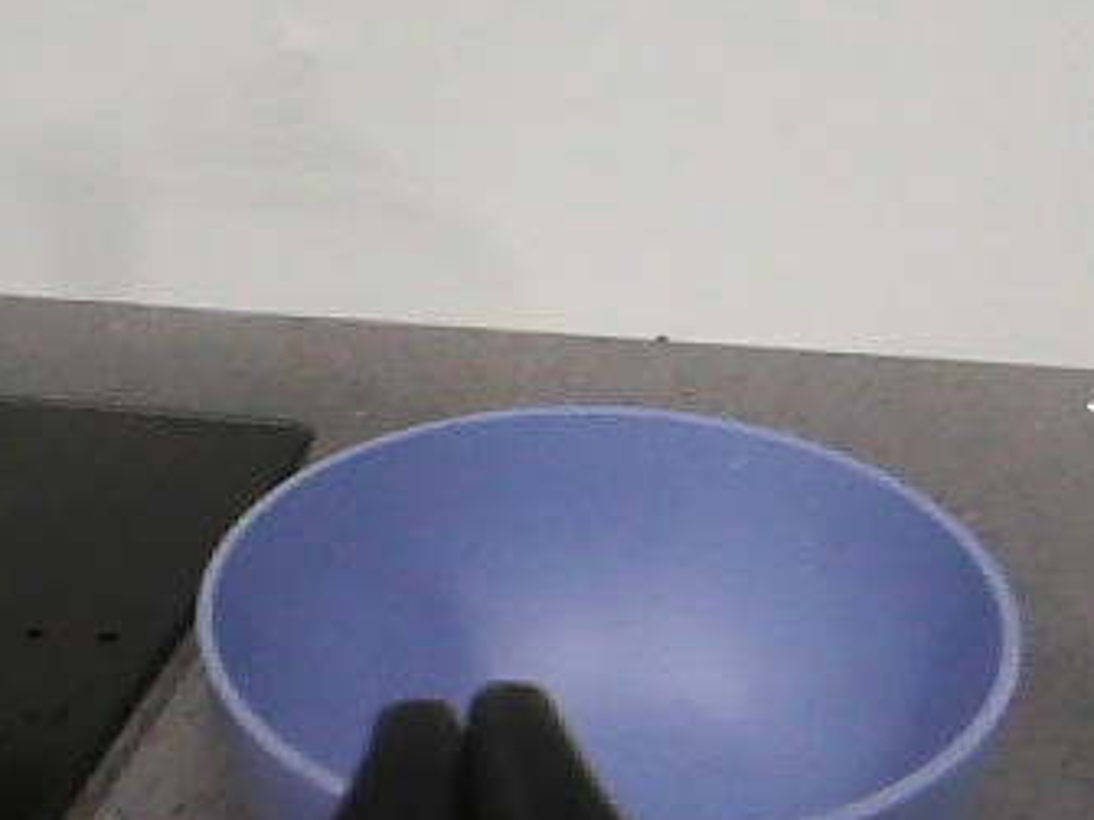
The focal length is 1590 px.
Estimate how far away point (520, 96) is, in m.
0.583
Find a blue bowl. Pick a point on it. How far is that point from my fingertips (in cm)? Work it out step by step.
Where the fingertips would meet: at (482, 811), depth ≈ 11.7 cm
Blue bowl: at (615, 658), depth ≈ 36.1 cm
Ahead = object depth − fingertip depth = 36.1 − 11.7 = 24.4 cm
Right of the fingertips ≈ 3.1 cm
Down from the fingertips ≈ 3.2 cm
Distance = √(ahead² + right² + down²) = √(24.4² + 3.1² + 3.2²) = 24.8 cm
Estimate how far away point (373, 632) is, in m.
0.343
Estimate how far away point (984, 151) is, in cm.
56.0
